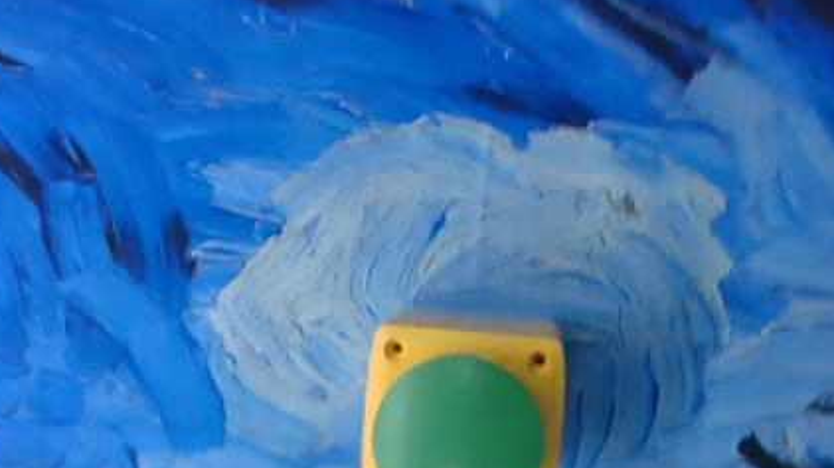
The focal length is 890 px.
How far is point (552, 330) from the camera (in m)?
0.355
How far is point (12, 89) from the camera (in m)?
0.393
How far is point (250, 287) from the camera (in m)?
0.395
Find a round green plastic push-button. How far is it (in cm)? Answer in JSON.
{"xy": [457, 441], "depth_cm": 30.5}
